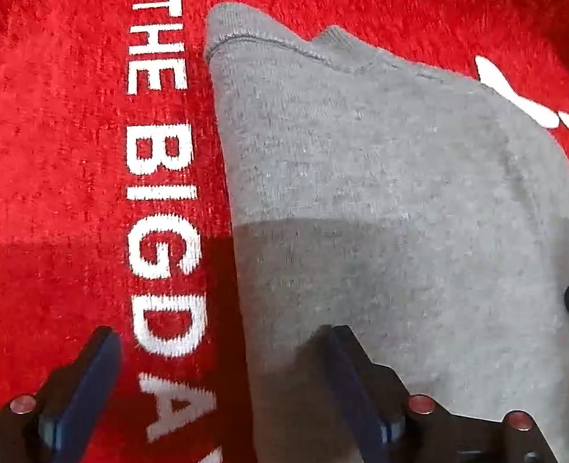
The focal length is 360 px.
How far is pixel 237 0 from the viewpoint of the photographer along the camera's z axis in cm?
20.9

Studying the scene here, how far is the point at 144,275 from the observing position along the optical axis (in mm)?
153

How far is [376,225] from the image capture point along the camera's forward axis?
0.136 m

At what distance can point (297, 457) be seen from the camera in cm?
11.2

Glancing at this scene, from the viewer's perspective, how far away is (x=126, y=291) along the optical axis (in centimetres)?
15.0

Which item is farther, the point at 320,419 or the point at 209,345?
the point at 209,345

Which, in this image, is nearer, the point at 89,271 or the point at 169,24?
the point at 89,271

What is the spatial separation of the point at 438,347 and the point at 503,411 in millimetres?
60

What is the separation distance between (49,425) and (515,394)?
186mm

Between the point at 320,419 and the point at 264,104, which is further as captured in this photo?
the point at 264,104

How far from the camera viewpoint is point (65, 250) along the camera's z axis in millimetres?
150

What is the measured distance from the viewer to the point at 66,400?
6.7 centimetres

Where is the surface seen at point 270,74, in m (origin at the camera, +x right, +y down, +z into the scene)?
(-0.004, -0.066, 0.145)

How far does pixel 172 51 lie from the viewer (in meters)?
0.186

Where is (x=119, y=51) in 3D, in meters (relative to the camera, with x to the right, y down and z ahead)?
(-0.093, -0.108, 0.181)

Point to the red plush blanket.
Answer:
(43, 82)

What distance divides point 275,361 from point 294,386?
1.1 centimetres

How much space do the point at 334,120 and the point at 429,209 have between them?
5.4 centimetres
